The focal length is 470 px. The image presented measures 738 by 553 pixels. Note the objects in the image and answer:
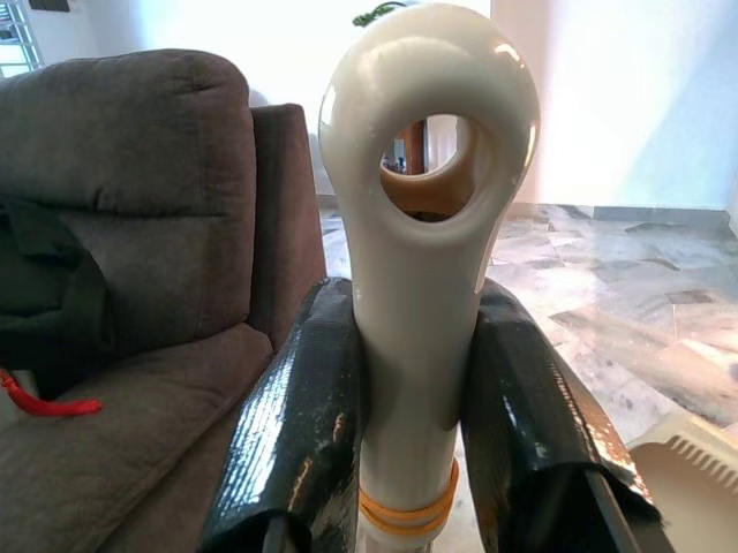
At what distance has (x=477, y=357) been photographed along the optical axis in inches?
3.03

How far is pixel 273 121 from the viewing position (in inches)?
30.04

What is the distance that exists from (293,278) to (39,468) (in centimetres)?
42.1

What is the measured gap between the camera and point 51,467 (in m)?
0.463

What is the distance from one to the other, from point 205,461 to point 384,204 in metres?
0.599

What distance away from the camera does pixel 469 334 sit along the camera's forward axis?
0.247ft

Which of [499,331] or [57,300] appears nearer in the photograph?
[499,331]

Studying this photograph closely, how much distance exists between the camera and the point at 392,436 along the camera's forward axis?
8.5cm

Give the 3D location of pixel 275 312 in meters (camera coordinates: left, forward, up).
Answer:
(0.156, 0.760, -0.062)

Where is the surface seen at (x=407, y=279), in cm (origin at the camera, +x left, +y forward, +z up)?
(-0.5, 6.5, -0.1)

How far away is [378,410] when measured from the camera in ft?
0.264

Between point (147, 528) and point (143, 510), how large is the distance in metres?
0.020

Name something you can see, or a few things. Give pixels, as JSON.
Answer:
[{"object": "broom handle", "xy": [423, 219]}]

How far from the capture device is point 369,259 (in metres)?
0.066

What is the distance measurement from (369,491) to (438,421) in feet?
0.081

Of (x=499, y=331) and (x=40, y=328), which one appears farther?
(x=40, y=328)

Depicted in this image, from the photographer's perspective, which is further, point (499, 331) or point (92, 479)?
point (92, 479)

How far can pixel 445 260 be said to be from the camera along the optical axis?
6.3 centimetres
